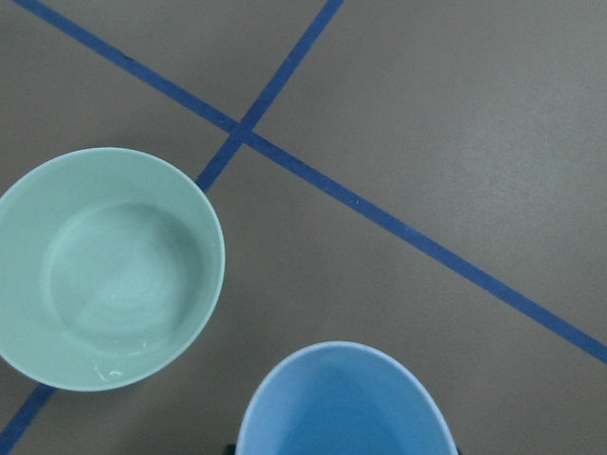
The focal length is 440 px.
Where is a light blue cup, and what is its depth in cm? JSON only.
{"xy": [376, 395], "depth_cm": 16.1}
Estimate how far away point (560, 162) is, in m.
0.296
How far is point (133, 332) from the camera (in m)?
0.241
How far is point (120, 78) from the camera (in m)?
0.285
